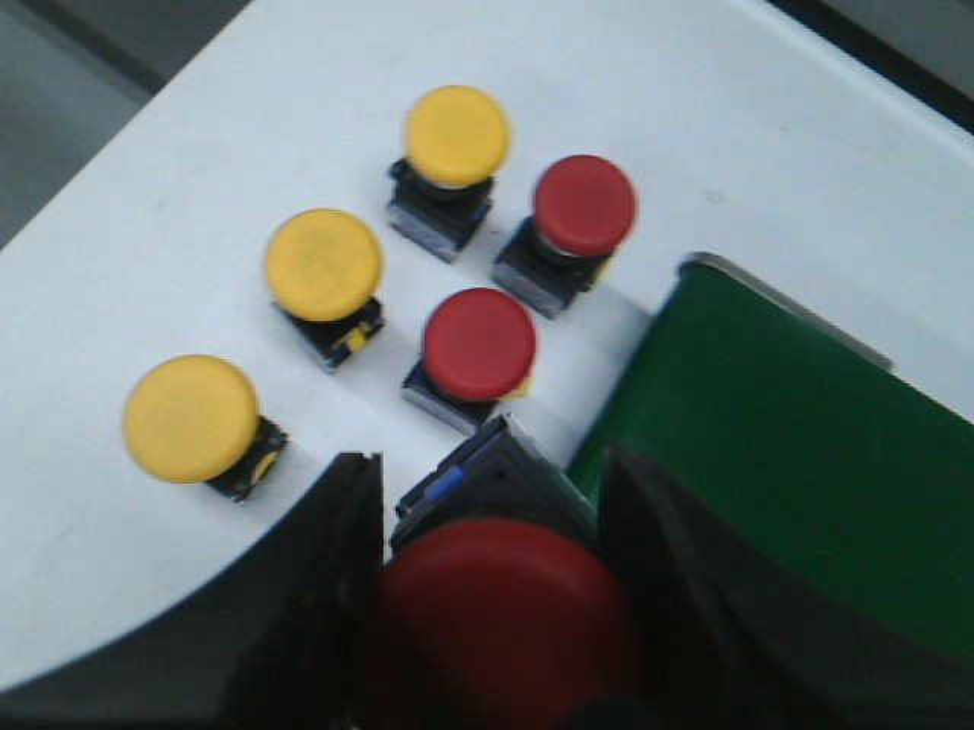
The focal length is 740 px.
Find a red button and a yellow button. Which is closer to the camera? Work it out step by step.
Red button: at (583, 193), depth ~ 26.0 cm
Yellow button: at (190, 411), depth ~ 22.1 cm
Comparison: 22.1 < 26.0
Closer to the camera: yellow button
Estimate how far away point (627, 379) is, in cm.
25.6
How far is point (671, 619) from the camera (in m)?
0.090
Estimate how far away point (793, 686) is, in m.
0.063
